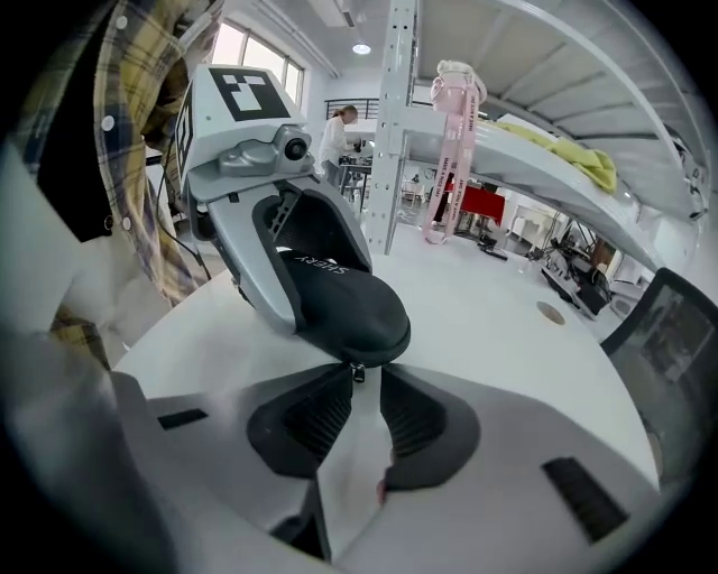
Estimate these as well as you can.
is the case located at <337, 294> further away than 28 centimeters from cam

nope

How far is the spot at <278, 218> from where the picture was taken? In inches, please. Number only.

5.6

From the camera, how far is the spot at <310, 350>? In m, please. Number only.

0.130

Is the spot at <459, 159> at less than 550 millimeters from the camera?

yep

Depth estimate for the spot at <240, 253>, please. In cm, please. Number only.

9.8

